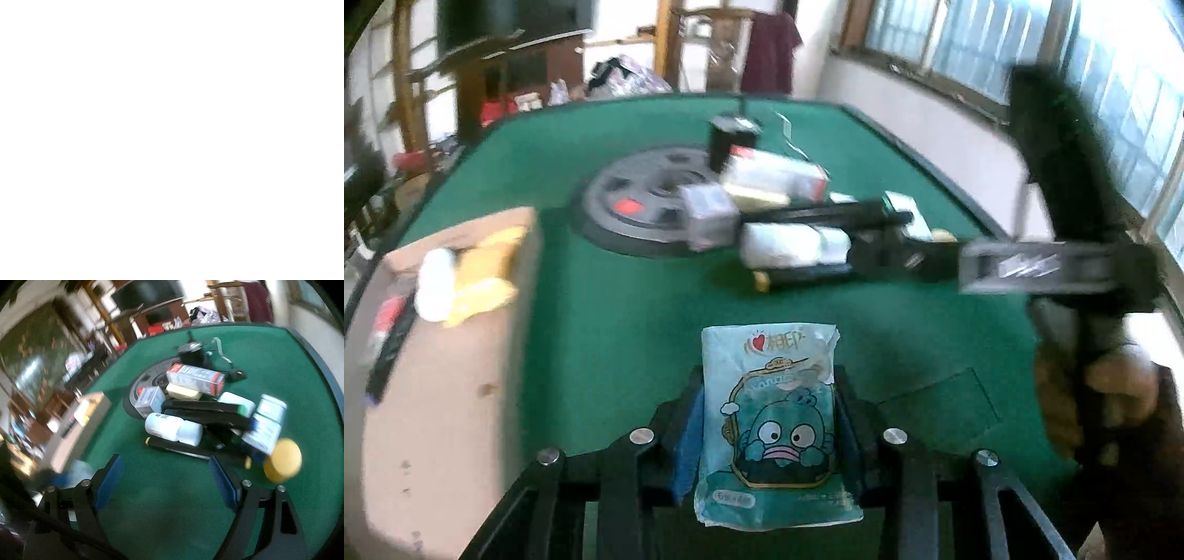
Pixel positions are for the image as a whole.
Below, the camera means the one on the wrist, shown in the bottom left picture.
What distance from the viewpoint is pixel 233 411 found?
0.142 m

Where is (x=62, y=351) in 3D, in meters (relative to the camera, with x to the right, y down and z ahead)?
(-2.312, -1.586, 1.986)

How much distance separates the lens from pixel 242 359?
25.4cm

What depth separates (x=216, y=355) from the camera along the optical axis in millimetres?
297

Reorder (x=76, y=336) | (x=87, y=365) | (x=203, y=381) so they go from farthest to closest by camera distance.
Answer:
1. (x=76, y=336)
2. (x=87, y=365)
3. (x=203, y=381)

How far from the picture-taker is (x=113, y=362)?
63.4cm

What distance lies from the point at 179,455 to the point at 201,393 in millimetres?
114

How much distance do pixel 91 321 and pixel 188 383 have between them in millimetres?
3432

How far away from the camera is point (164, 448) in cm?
19.0

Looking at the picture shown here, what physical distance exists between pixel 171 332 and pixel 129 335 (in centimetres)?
50.4

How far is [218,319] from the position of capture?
1214mm

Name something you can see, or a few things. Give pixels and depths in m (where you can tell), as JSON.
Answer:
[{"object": "long red-and-white carton", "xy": [195, 379], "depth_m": 0.200}, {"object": "round yellow lid", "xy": [283, 460]}, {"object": "small grey carton", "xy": [150, 401], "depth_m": 0.231}, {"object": "white-and-blue packet", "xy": [267, 424], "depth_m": 0.114}, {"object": "pale soap-like bar", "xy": [182, 391], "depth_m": 0.230}]

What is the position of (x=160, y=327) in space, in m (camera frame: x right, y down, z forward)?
(-0.084, -1.663, 1.904)

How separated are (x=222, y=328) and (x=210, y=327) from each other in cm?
5.8

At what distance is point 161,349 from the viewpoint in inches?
18.24

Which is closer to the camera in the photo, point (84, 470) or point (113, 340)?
point (84, 470)

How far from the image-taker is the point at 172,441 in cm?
19.0

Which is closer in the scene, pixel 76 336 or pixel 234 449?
pixel 234 449
